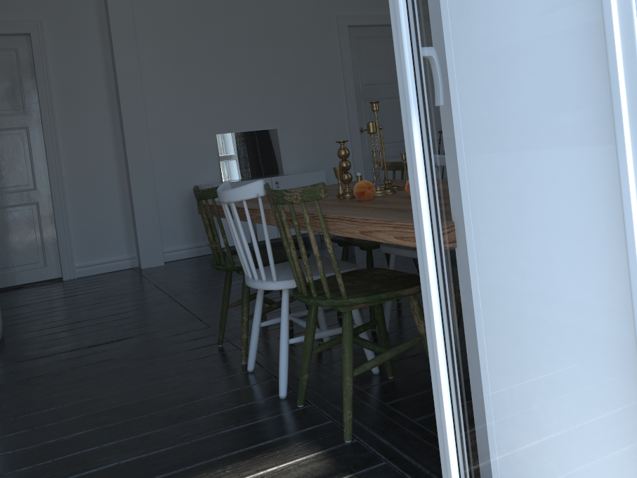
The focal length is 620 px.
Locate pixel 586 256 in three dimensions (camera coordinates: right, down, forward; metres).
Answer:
(6.57, 0.42, 15.39)

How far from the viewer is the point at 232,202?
241 centimetres

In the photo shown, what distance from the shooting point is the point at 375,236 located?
1712 mm

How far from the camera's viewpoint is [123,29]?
5772 millimetres

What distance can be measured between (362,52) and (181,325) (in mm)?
4586

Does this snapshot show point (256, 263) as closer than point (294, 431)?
No

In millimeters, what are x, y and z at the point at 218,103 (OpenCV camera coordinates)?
(-1065, -1430, 6429)

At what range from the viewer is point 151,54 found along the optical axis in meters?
6.09

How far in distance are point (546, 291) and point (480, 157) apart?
360 centimetres

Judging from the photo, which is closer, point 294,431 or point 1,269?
point 294,431

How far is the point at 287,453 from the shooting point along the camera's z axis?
6.56 ft

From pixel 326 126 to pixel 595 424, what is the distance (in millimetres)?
11175

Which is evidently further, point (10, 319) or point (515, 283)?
point (515, 283)

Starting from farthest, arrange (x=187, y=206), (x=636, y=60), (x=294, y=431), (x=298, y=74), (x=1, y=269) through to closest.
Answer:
(x=298, y=74) → (x=187, y=206) → (x=1, y=269) → (x=294, y=431) → (x=636, y=60)

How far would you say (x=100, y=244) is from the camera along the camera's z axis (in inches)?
238

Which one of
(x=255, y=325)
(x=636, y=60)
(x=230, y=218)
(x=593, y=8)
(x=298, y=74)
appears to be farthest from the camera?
(x=593, y=8)

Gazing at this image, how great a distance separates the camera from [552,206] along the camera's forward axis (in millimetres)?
15486

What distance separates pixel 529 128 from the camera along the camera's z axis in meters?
15.4

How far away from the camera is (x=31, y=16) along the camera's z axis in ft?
18.4

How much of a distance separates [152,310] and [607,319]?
13645mm

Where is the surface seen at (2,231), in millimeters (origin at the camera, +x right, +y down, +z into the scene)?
(-2934, -69, 5712)

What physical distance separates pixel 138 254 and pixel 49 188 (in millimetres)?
1055

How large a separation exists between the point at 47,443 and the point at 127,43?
176 inches
